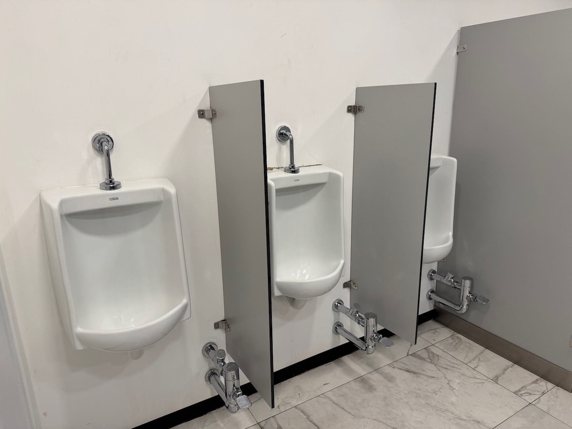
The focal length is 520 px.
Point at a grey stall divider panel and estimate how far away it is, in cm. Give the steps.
Position in the image: (245, 228)
Edge pixels: (236, 84), (273, 407)
Size in pixels = √((273 - 236)² + (407 - 84)²) = 325 px
Physical size ≈ 101.7 cm
Distance = focal length · physical size / size in pixels = 520 · 101.7 / 325 = 162.7 cm
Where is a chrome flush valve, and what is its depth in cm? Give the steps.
Position in the image: (361, 321)
Edge pixels: (333, 303), (390, 346)
Size in pixels = √((390 - 333)² + (346 - 303)²) = 71 px
Physical size ≈ 28.1 cm
Distance = focal length · physical size / size in pixels = 520 · 28.1 / 71 = 205.8 cm
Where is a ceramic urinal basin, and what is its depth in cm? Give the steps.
Position in the image: (117, 262)
Edge pixels: (97, 185), (132, 350)
Size in pixels = √((132 - 97)² + (350 - 185)²) = 169 px
Physical size ≈ 51.6 cm
Distance = focal length · physical size / size in pixels = 520 · 51.6 / 169 = 158.8 cm
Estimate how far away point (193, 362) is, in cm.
187.1
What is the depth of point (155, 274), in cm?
167.4
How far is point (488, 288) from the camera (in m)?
2.286
